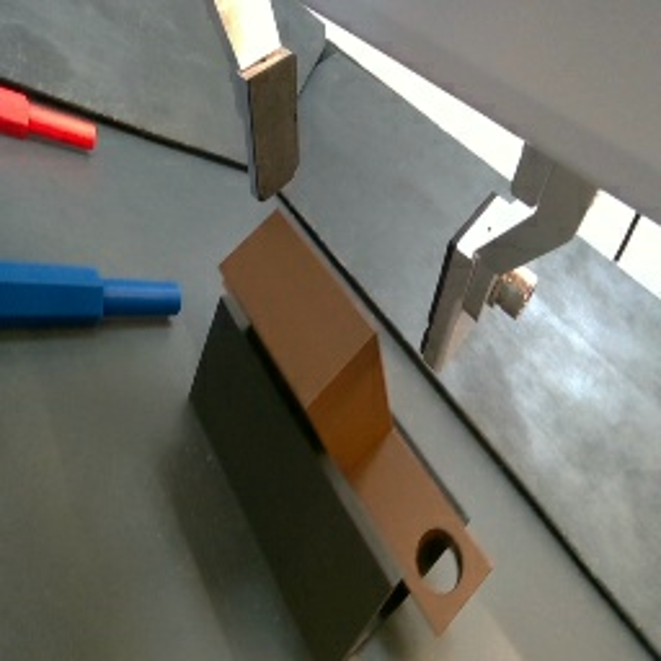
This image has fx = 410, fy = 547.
How far back is pixel (589, 225) relative to pixel (543, 179), as seen by the camera? [cm]
52.4 cm
How far would I have to move to get from pixel (383, 484) to pixel (502, 460) in a straight line? [cm]
19.6 cm
How far away from the viewer does pixel (303, 427) sit? [cm]
16.0 cm
How far away does pixel (192, 138) sit from the point where this was shot? [cm]
44.1 cm
Pixel (502, 460) — depth? [cm]
33.4 cm
how far apart pixel (589, 225) and pixel (543, 179)
[cm]
64.3 cm
